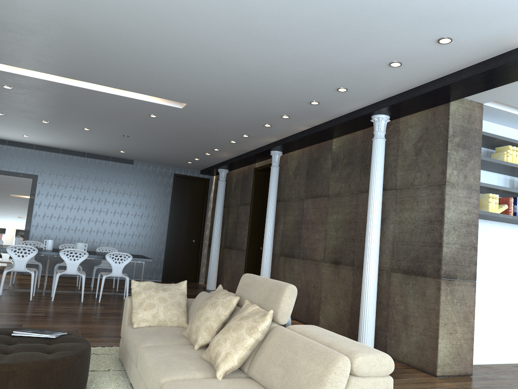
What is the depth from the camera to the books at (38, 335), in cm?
332.9
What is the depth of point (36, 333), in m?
3.335
